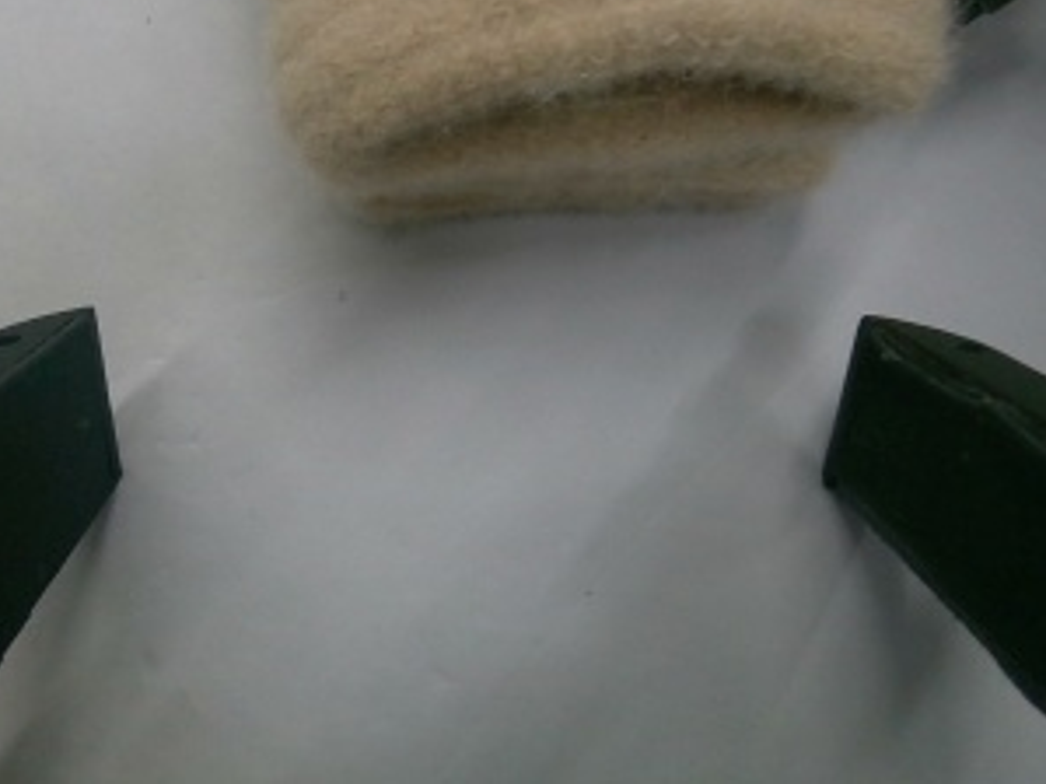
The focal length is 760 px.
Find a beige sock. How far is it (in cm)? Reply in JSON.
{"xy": [512, 75], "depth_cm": 7.6}
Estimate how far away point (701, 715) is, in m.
0.084
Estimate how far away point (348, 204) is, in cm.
11.2
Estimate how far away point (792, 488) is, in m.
0.095
